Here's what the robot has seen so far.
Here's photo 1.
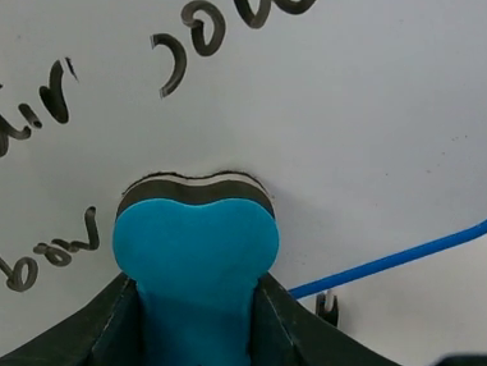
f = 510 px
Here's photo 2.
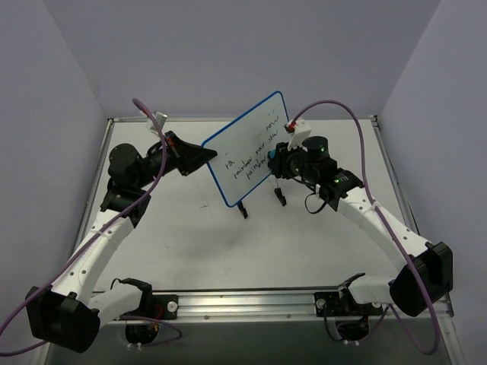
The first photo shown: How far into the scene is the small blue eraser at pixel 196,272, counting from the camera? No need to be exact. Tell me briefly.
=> It's about 122 mm away.
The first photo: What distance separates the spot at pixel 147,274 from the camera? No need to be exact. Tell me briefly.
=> About 120 mm from the camera.
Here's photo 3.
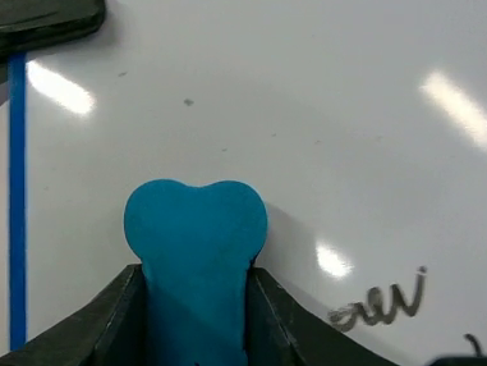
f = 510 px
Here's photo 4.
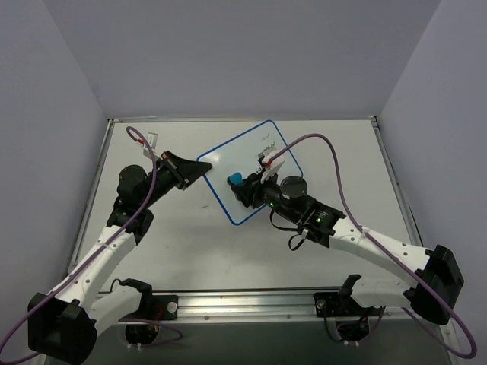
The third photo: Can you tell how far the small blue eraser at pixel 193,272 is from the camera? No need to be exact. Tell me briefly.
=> Its depth is about 130 mm.
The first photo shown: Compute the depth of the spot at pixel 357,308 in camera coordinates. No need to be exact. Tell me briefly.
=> Roughly 361 mm from the viewpoint.
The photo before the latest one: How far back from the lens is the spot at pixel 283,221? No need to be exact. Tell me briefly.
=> Close to 144 mm.
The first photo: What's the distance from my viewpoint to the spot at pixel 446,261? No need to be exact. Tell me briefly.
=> I'd say 364 mm.
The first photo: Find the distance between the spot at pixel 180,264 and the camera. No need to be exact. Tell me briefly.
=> Close to 121 mm.
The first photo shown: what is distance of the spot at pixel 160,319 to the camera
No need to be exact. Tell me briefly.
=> The spot at pixel 160,319 sits about 121 mm away.
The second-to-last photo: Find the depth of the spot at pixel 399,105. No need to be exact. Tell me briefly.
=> Approximately 147 mm.
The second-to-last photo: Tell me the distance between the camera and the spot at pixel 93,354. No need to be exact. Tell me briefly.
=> Maybe 79 mm.
